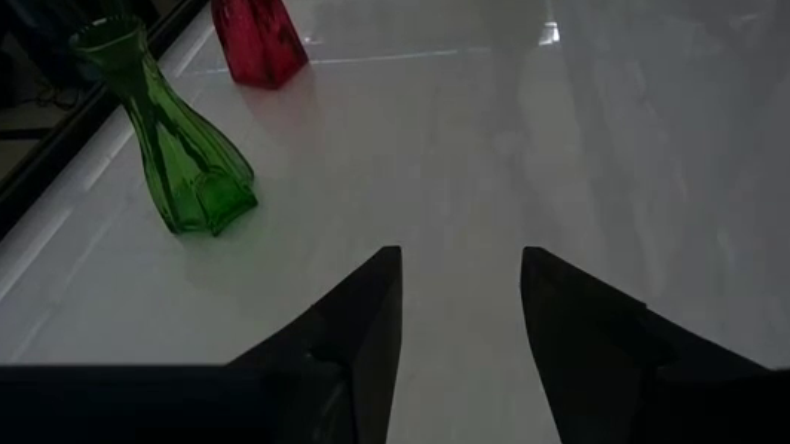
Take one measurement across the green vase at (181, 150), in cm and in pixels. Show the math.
Real span: about 13.0 cm
Endpoints: (105, 19), (225, 225)
Apparent span = sqrt((225 - 105)^2 + (225 - 19)^2) = 238 px
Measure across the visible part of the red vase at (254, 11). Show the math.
Real span: about 5.6 cm
Endpoints: (217, 29), (280, 0)
Apparent span = sqrt((280 - 217)^2 + (29 - 0)^2) = 69 px
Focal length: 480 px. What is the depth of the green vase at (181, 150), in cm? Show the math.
Depth = focal length * real span / apparent span = 480 * 13.0 / 238 = 26.2 cm
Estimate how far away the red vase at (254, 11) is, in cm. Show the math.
Depth = focal length * real span / apparent span = 480 * 5.6 / 69 = 39.0 cm
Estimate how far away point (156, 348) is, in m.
0.254
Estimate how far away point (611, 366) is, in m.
0.067
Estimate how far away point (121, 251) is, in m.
0.307
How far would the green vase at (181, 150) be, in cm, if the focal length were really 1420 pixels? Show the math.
Depth = focal length * real span / apparent span = 1420 * 13.0 / 238 = 77.6 cm
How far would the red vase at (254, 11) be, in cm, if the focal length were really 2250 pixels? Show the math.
Depth = focal length * real span / apparent span = 2250 * 5.6 / 69 = 182.6 cm
